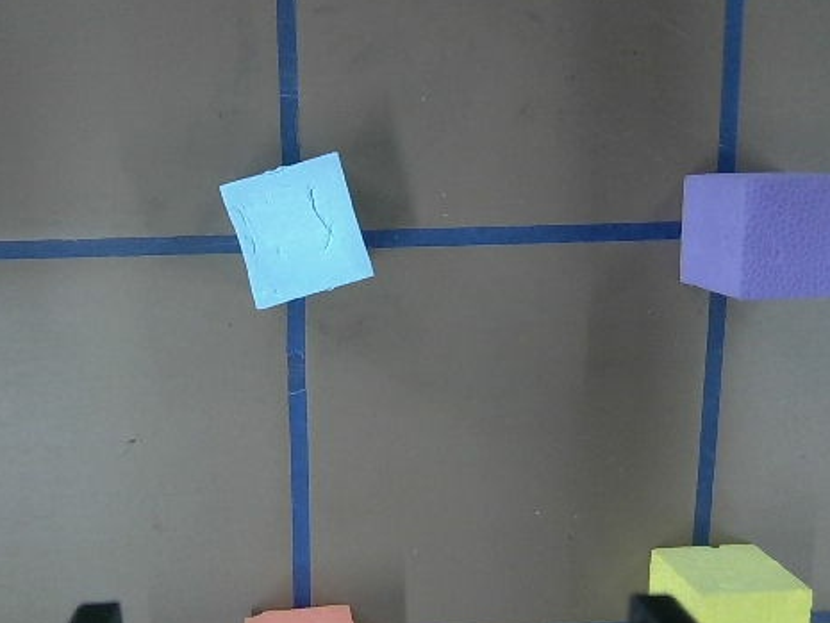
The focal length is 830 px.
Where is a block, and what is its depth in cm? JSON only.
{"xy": [766, 236], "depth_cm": 39.3}
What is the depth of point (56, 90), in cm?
42.8
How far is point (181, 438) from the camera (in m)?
0.463
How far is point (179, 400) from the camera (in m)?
0.459
